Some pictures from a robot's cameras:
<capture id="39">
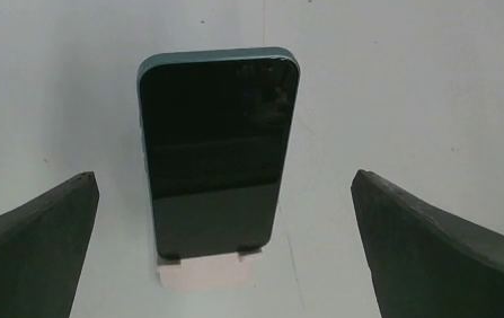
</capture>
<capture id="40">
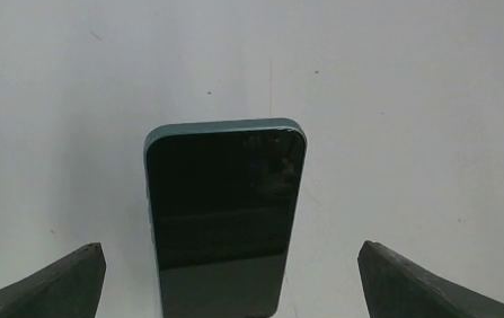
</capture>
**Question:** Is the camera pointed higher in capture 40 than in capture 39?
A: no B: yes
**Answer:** B

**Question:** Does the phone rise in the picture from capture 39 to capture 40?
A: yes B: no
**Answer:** B

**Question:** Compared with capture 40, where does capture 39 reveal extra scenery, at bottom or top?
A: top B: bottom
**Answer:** B

